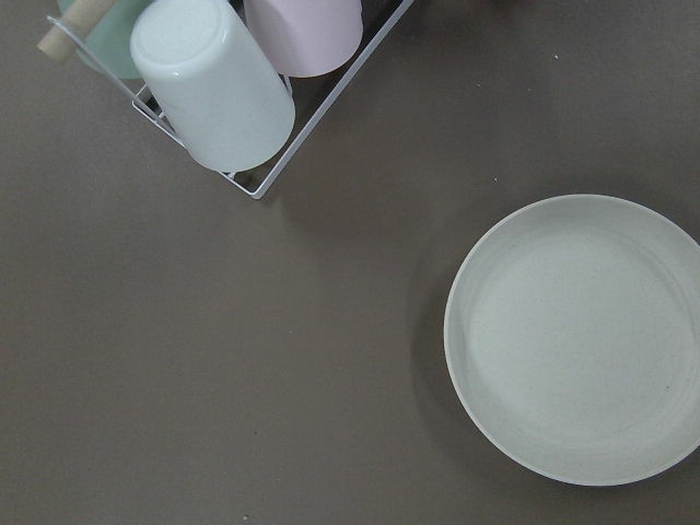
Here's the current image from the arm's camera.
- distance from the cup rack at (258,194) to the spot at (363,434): 202 mm.
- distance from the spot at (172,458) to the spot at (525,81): 404 mm.
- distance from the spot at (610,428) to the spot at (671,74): 275 mm.
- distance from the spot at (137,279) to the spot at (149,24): 214 mm.
